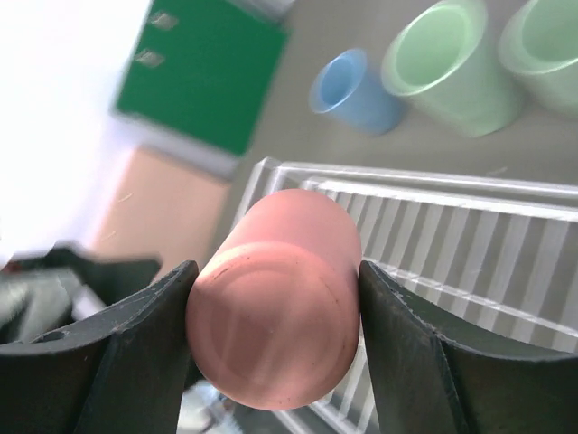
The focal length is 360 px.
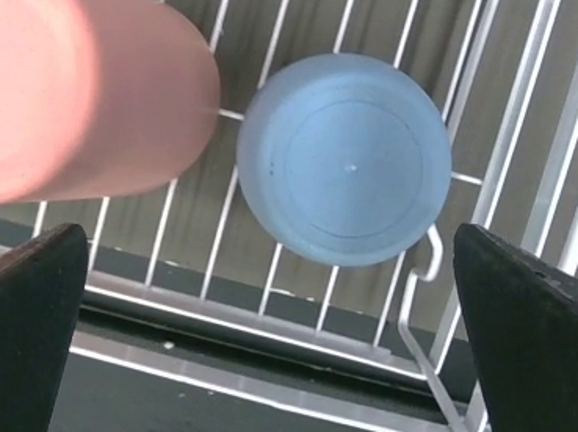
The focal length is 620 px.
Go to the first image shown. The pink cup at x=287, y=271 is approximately 0.06 m in width.
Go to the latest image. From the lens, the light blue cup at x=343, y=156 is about 0.16 m away.
